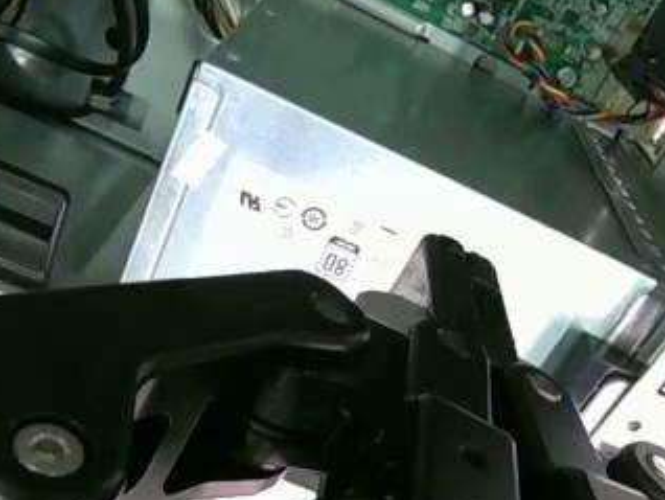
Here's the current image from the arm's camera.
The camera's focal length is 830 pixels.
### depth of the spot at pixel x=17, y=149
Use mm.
It's about 342 millimeters away.

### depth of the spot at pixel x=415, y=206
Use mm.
It's about 216 millimeters away.

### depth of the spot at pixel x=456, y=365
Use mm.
It's about 114 millimeters away.

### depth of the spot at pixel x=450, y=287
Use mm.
It's about 142 millimeters away.

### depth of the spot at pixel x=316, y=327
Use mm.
It's about 110 millimeters away.

